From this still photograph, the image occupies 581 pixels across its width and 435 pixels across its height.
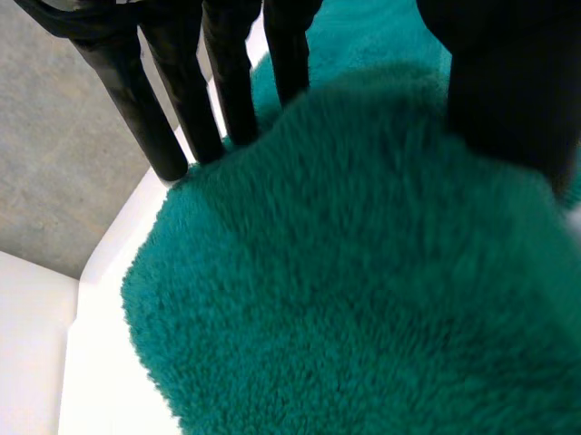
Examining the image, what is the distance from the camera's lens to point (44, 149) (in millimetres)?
507

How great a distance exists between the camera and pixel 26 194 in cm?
51.4

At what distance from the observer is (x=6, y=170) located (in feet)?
1.624

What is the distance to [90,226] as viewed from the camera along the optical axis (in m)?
0.567

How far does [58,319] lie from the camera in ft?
1.448

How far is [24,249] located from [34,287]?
0.096 m

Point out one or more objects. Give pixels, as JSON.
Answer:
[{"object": "green towel", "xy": [363, 273]}]

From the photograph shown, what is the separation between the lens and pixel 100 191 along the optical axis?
1.835ft

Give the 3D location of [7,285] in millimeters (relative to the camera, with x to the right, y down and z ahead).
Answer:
(-356, 81, 444)

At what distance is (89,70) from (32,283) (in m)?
0.308

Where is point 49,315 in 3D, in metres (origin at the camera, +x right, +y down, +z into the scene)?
(-0.300, 0.118, 0.437)

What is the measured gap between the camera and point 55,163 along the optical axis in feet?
1.705

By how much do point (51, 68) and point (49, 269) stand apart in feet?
0.959

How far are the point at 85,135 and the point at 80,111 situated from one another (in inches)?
1.33

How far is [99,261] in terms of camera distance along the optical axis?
1.668 ft
